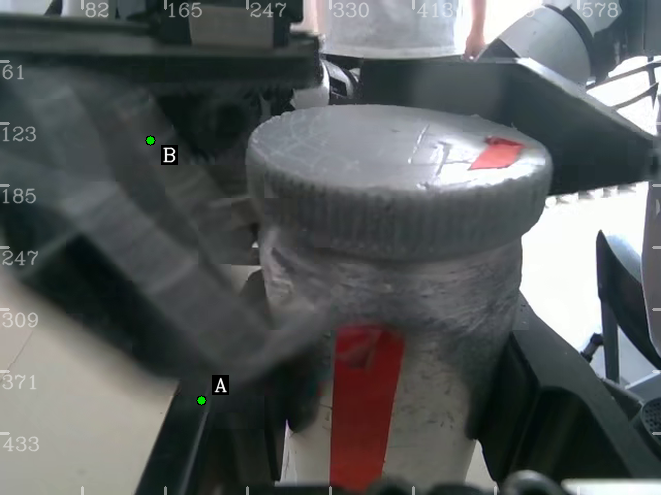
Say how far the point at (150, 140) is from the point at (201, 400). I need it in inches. 1.6
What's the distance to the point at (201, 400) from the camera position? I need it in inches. 2.4
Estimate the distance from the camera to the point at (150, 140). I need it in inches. 2.5
